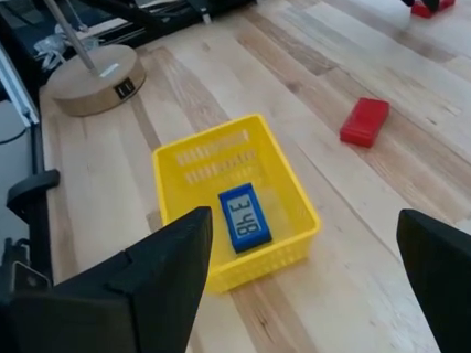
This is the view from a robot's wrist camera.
Q1. Please work out how wide the red block at x=364, y=121 is. Round it.
A1. 3cm

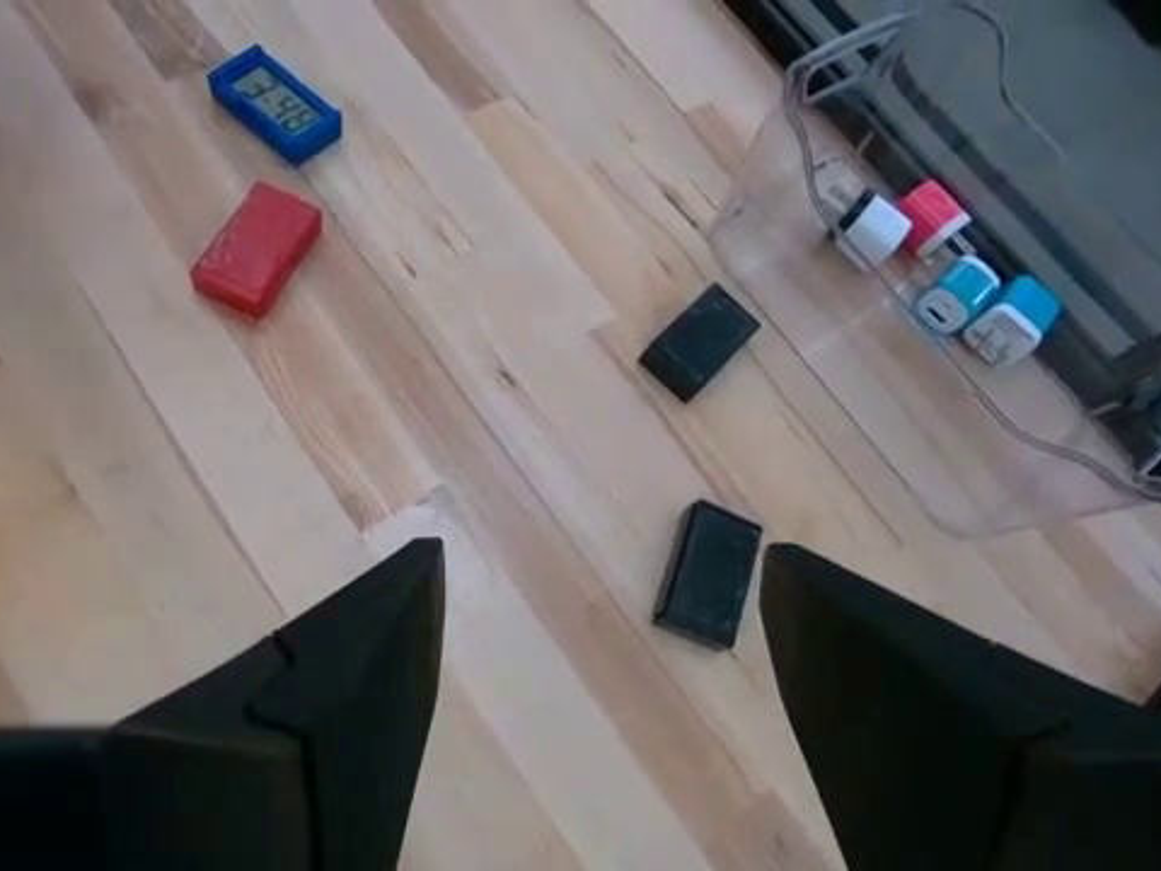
Q2. Please work out how wide the red charger block at x=245, y=267 is. Round it.
A2. 4cm

